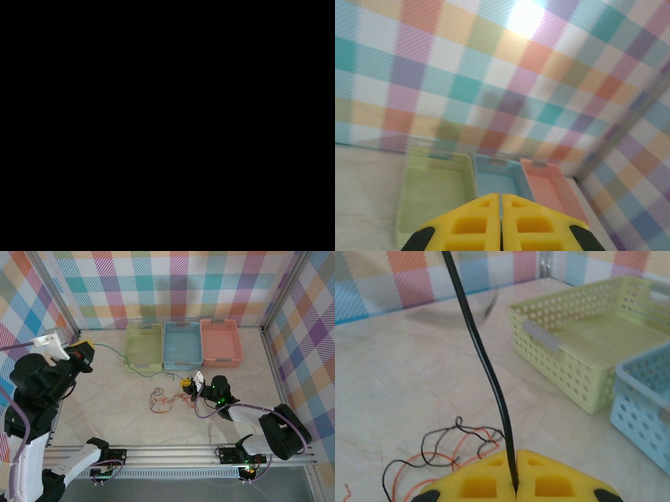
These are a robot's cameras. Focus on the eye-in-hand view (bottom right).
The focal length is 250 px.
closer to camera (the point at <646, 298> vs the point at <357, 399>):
point at <357, 399>
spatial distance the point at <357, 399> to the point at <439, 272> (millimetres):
439
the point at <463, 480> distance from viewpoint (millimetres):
70
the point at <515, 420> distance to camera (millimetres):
310
